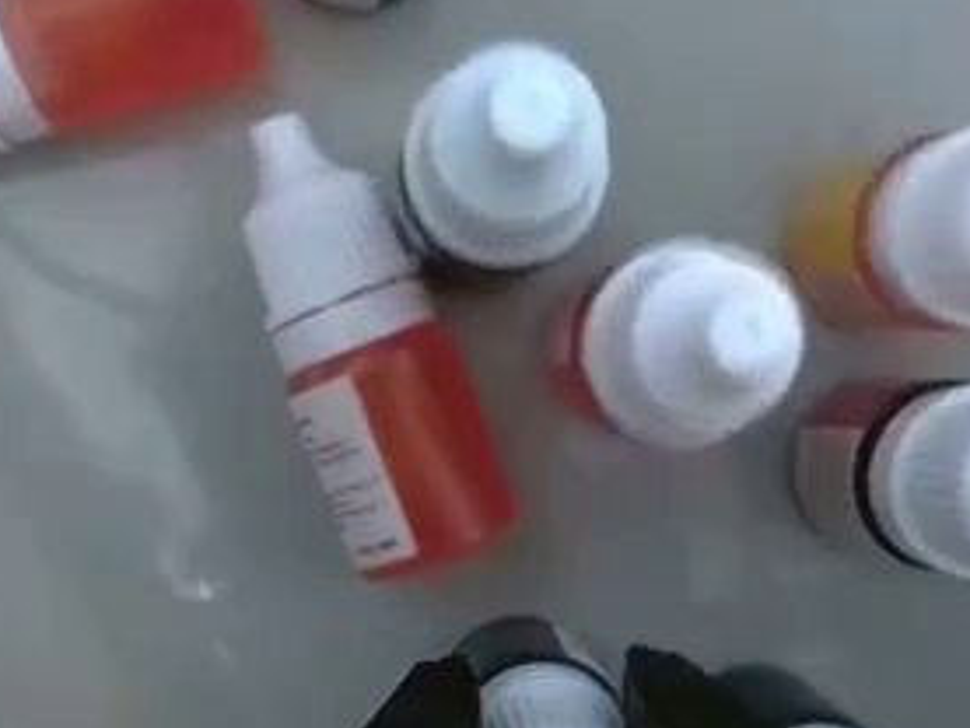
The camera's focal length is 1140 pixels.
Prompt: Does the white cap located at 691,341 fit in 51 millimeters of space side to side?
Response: Yes.

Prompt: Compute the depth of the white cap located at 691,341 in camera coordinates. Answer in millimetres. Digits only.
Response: 105

